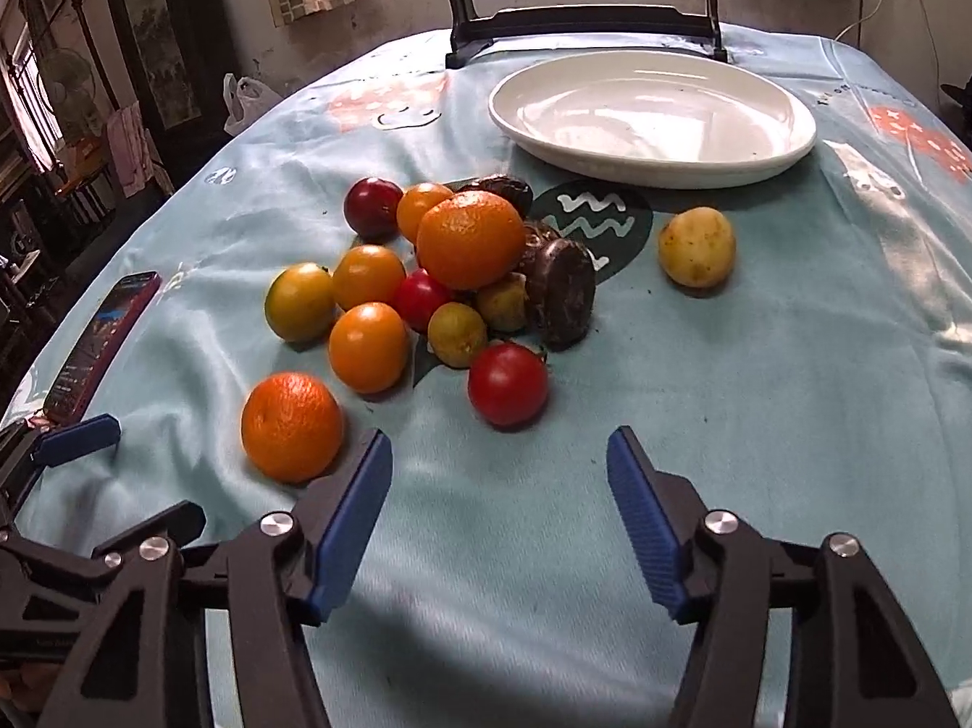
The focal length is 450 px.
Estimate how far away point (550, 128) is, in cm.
32.7
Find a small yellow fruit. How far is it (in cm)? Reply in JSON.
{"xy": [696, 247], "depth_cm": 18.4}
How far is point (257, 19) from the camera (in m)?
1.15
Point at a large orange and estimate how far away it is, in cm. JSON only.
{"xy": [292, 428], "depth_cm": 15.0}
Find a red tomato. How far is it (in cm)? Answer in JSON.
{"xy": [508, 385], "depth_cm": 15.8}
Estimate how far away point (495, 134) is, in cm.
34.5
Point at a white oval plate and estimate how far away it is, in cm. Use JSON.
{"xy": [651, 122], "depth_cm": 31.6}
